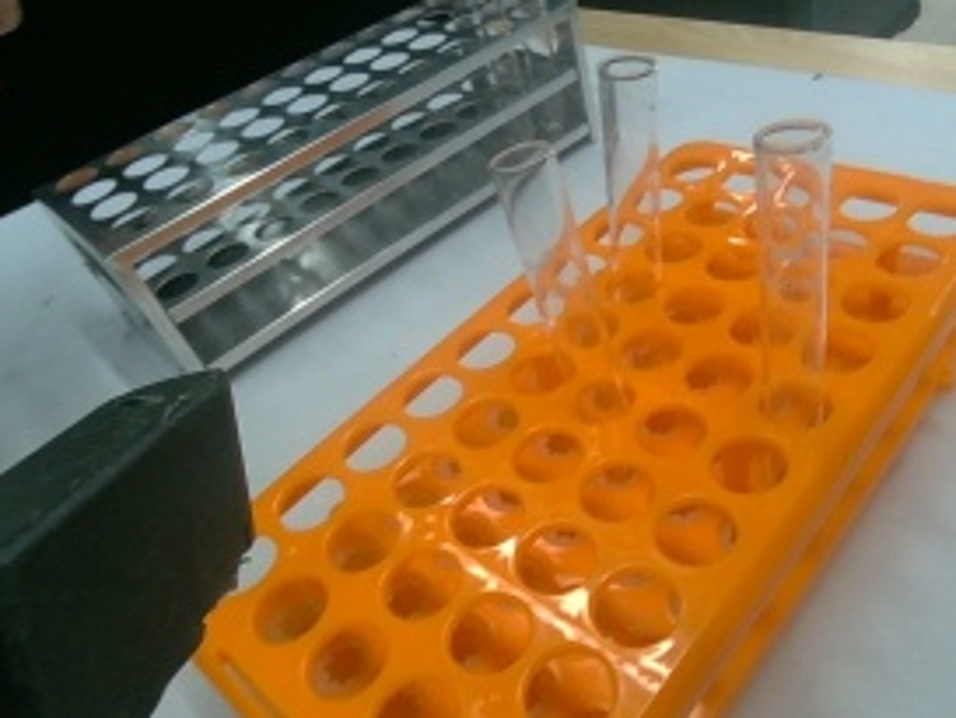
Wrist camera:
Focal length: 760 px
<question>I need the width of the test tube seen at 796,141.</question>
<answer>1.3 cm</answer>
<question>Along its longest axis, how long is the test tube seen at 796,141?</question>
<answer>7.0 cm</answer>
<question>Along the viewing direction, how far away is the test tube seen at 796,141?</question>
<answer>15.0 cm</answer>
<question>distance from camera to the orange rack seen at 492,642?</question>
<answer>16.3 cm</answer>
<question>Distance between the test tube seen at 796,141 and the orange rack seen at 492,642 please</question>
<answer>12.1 cm</answer>
